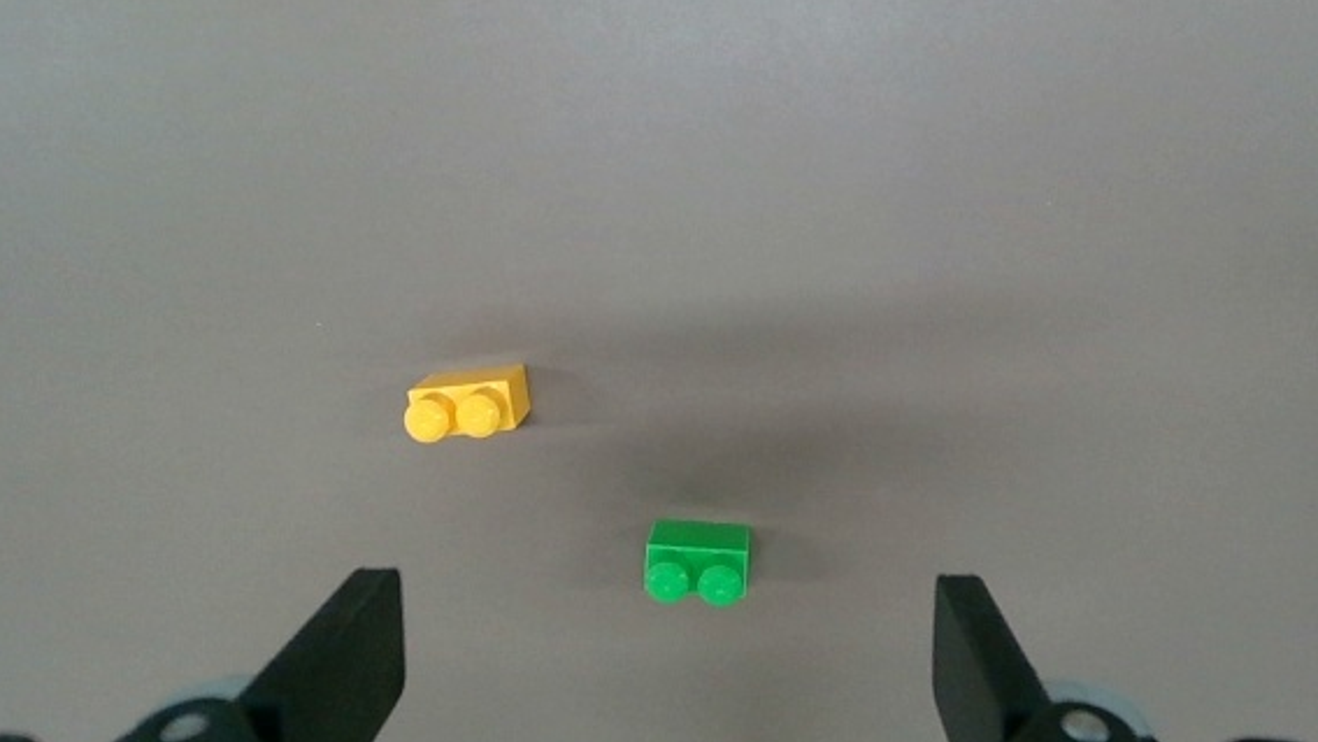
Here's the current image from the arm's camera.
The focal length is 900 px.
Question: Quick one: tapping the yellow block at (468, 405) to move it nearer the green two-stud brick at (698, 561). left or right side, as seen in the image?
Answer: left

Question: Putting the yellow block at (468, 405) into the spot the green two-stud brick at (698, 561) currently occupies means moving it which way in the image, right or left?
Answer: right

